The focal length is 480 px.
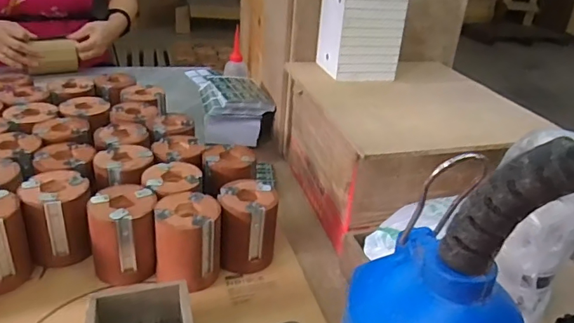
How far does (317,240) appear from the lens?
74.0cm

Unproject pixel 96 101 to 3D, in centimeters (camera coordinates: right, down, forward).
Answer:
(-33.1, -10.5, 84.6)

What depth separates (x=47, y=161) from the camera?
2.173ft

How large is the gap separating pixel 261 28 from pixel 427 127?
523 millimetres

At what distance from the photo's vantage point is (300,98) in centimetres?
81.3

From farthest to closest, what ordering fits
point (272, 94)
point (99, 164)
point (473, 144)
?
point (272, 94) > point (99, 164) > point (473, 144)

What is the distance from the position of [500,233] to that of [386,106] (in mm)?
601

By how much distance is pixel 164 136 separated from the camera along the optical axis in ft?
2.47

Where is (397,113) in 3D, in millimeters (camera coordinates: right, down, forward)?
(154, -67, 653)

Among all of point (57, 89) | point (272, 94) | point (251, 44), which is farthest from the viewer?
point (251, 44)

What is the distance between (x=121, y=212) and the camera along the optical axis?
56.8 cm

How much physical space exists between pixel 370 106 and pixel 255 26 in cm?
50.3

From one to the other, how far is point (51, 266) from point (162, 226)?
0.17 m

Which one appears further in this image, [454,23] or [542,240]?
[454,23]

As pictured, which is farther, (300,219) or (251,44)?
(251,44)

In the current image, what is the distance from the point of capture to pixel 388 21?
0.74 meters

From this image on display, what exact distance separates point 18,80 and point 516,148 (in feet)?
2.75

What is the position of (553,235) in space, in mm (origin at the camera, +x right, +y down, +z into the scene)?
(267, 74, 466)

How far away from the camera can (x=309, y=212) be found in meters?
0.79

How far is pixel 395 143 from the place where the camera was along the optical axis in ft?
1.87

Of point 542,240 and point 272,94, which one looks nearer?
point 542,240

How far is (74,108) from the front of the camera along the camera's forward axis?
0.82m

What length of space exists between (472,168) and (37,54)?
1002 mm
